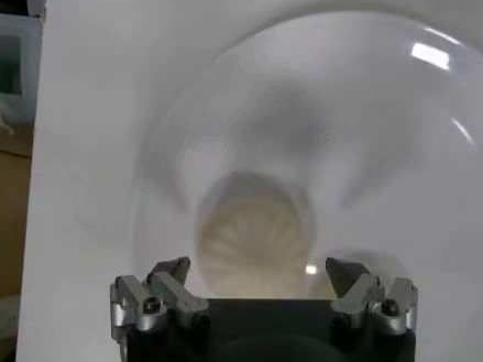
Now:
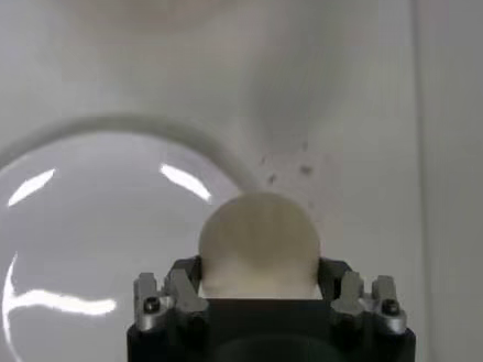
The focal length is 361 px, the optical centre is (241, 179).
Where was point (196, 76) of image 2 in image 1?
out of view
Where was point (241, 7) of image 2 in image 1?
out of view
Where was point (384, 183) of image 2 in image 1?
out of view
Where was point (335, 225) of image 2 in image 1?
out of view
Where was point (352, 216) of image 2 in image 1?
out of view
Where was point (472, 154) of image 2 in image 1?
out of view
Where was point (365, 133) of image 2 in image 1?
out of view
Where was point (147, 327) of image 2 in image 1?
on the gripper
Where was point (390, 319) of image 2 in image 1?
on the gripper
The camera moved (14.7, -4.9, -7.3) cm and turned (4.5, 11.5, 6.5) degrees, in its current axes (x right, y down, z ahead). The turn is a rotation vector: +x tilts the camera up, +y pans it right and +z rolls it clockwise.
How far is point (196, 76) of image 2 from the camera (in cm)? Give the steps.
In image 1: out of view, so can't triangulate
Estimated depth ~ 38.6 cm
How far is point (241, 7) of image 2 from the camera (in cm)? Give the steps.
In image 1: out of view, so can't triangulate
Estimated depth ~ 39.8 cm
